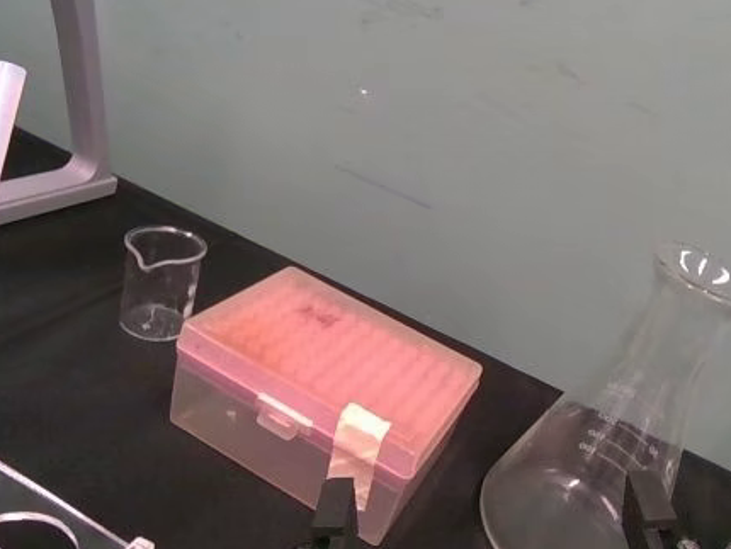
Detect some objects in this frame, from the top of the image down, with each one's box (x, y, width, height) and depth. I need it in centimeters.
small glass beaker: [119, 226, 88, 116], 32.2 cm
pink pipette tip box: [172, 267, 309, 277], 27.5 cm

